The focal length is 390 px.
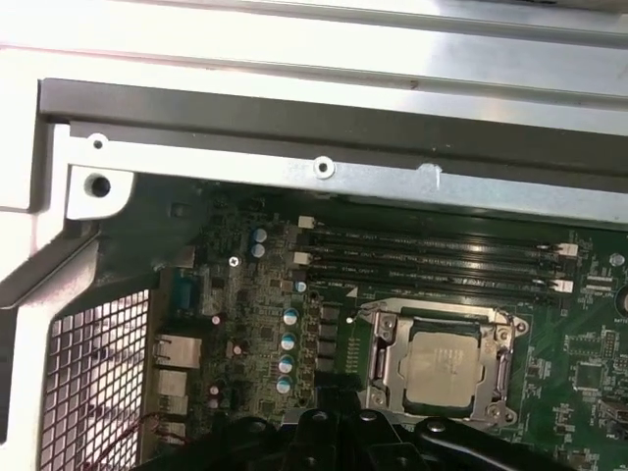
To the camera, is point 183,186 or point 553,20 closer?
point 183,186

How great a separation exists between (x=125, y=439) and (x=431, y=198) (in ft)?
0.630

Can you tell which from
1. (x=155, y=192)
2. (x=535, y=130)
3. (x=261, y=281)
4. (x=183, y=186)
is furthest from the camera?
(x=261, y=281)

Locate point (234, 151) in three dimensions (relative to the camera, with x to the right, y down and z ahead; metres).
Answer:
(-0.018, -0.020, 0.086)

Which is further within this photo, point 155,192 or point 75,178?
point 155,192

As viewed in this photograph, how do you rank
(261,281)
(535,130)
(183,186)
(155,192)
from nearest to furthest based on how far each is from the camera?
1. (535,130)
2. (155,192)
3. (183,186)
4. (261,281)

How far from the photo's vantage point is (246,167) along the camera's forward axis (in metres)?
0.086

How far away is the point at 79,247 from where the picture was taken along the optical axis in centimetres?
10.2

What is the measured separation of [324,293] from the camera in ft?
0.785

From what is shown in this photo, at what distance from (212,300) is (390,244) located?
0.115 m

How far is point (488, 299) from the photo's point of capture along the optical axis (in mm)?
236

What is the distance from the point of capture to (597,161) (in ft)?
0.273

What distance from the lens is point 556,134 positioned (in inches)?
3.28

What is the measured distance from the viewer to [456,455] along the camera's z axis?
0.101 metres

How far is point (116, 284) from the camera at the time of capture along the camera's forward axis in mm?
165

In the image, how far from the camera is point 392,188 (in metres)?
0.086

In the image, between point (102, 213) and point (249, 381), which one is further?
point (249, 381)

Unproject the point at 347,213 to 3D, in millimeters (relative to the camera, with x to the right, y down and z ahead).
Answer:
(21, -16, 237)

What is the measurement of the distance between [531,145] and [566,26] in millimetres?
239

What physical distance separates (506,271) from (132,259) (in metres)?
0.206

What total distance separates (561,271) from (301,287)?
150mm

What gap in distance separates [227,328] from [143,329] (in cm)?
5.3

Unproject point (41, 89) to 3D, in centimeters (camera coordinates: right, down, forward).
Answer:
(-6.0, -3.3, 8.5)
